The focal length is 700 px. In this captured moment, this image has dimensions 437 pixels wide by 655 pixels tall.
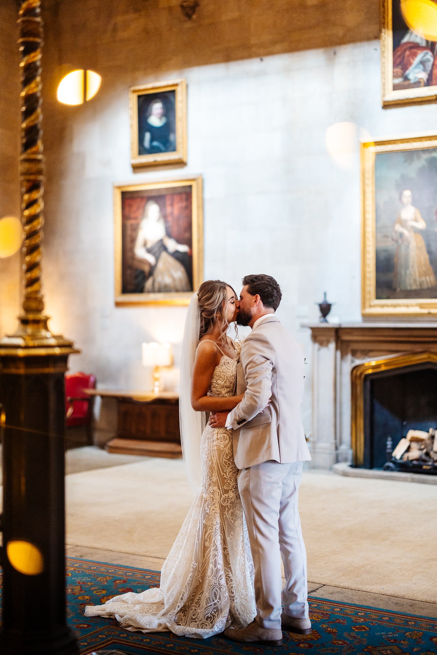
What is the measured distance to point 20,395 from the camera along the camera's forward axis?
284 cm

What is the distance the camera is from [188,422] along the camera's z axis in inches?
171

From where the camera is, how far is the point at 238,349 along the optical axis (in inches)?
166

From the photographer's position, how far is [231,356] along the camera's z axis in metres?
4.09

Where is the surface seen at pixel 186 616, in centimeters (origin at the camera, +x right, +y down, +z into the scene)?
(-17, 156, 378)

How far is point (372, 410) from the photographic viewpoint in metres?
8.94

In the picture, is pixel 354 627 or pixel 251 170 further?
pixel 251 170

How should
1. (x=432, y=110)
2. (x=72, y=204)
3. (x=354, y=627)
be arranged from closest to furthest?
(x=354, y=627) → (x=432, y=110) → (x=72, y=204)

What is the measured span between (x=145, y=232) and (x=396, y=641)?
7893mm

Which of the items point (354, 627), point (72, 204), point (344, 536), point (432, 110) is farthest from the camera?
point (72, 204)

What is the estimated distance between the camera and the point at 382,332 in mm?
8664

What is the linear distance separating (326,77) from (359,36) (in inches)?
25.1

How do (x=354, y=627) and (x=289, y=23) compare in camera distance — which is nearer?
(x=354, y=627)

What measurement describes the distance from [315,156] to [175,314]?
306 cm

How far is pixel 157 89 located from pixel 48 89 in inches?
90.2

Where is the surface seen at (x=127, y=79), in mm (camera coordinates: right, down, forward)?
(-1395, -3818, 10750)

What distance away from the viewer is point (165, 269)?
10.4 meters

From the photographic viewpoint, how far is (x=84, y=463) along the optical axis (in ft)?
31.4

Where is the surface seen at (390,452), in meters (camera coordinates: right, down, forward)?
(2.13, 1.54, 8.62)

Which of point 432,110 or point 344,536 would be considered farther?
point 432,110

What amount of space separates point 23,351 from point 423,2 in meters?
7.93

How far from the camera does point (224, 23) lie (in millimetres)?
9961

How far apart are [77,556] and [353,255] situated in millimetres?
5478
